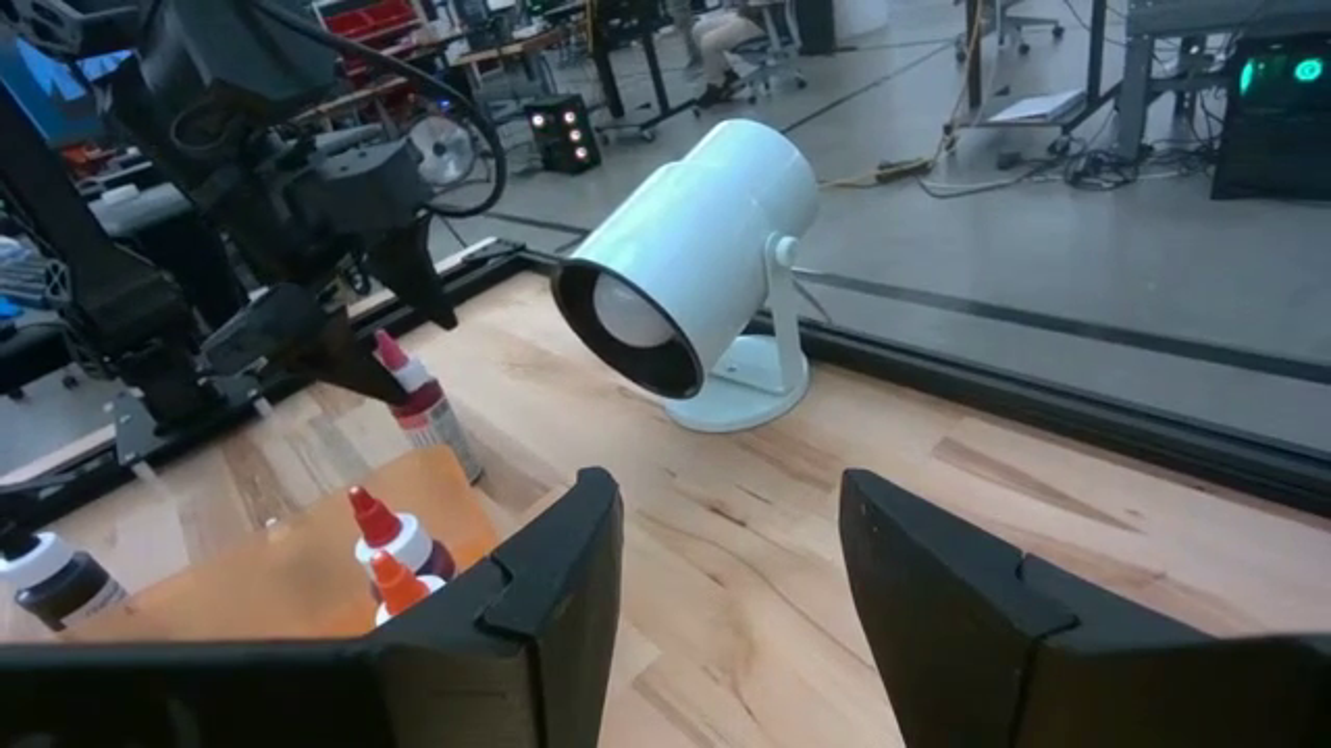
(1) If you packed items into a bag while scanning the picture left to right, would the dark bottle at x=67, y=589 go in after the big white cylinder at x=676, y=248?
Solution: No.
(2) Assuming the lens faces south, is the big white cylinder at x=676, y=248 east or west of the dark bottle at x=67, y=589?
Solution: West.
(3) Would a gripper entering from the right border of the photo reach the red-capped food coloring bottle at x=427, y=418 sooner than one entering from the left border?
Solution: No.
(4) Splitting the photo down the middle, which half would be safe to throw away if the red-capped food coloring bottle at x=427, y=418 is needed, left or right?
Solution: Right.
